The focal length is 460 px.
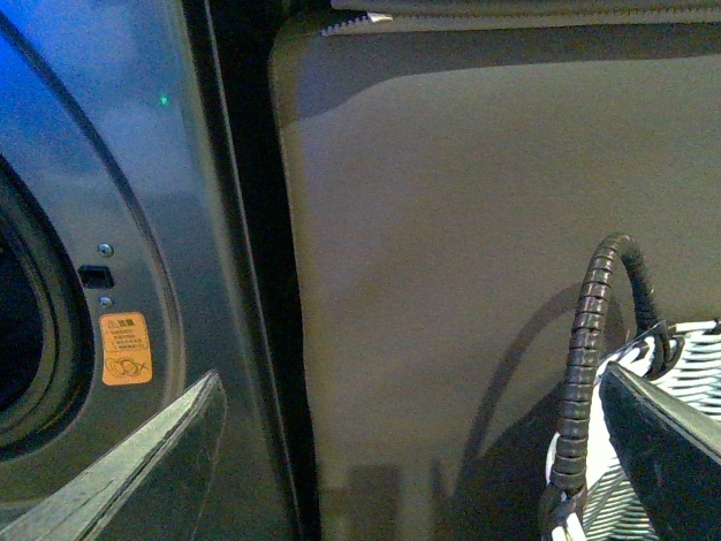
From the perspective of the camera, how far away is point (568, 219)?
0.854ft

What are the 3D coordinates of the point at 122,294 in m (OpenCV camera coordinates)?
(-0.149, 0.015, 0.286)

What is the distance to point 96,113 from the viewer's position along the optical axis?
229 mm

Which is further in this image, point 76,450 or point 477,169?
point 76,450

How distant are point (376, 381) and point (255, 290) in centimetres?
11.1

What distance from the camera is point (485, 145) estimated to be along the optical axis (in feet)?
0.80

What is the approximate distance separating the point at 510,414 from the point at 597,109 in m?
0.22

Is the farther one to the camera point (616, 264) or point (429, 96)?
point (429, 96)

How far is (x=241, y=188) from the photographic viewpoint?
0.27m

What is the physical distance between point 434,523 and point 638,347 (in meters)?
0.26

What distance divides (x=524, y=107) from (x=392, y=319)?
0.15 meters

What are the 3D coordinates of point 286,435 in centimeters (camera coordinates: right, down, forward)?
(-6.1, 13.6, 37.4)

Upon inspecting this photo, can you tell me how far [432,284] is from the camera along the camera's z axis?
0.946 feet

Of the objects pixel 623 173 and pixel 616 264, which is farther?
pixel 623 173

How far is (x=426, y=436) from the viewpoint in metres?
0.35

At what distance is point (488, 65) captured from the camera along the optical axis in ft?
0.74

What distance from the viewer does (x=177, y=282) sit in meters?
0.28

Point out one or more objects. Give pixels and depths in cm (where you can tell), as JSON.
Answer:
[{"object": "black corrugated cable", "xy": [587, 374]}, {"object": "grey panel", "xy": [478, 281], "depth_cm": 28.4}, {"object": "orange sticker", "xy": [126, 348], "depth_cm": 30.8}, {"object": "white-and-grey woven basket", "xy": [685, 374], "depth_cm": 28.8}]
